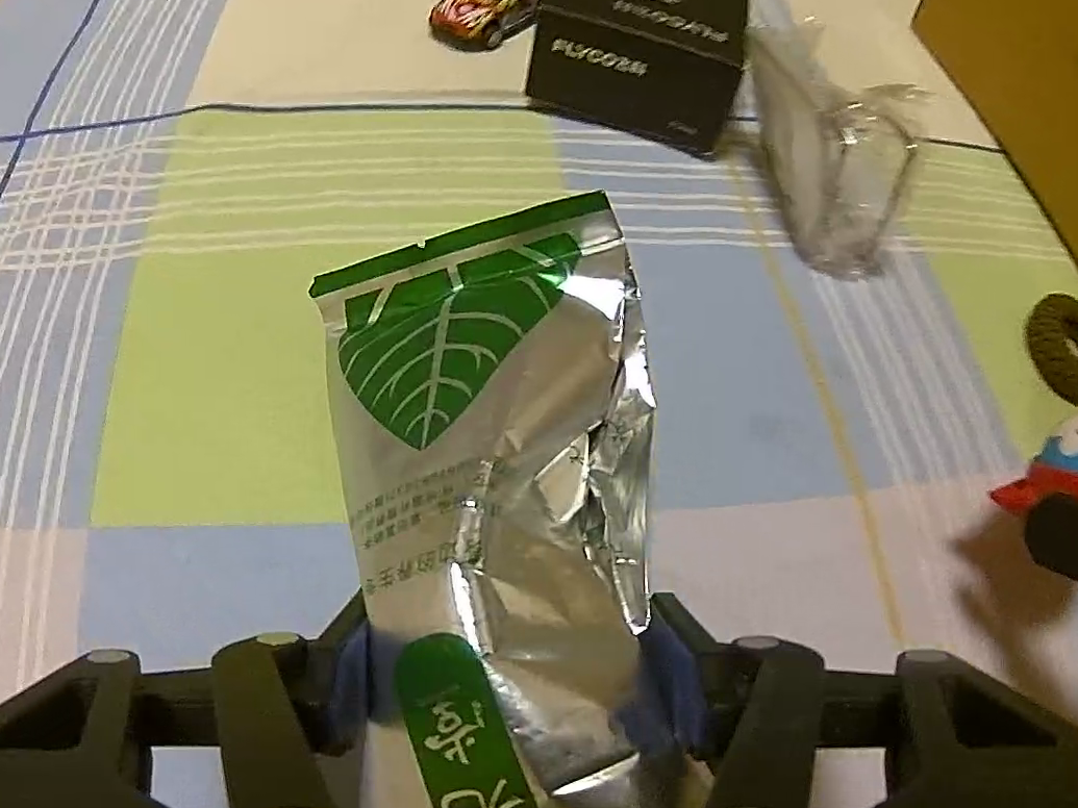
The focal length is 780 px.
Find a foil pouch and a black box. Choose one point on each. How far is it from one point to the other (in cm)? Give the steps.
Foil pouch: at (492, 405), depth ≈ 14.0 cm
Black box: at (643, 16), depth ≈ 25.9 cm
Difference across the image ≈ 15.6 cm
Depth difference = 25.9 − 14.0 = 11.9 cm
Total distance = √(difference across the image² + depth difference²) = √(15.6² + 11.9²) = 19.6 cm
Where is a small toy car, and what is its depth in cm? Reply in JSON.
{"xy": [492, 5], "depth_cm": 29.8}
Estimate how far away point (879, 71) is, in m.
0.350
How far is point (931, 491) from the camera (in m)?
0.223
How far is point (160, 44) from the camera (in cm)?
29.1
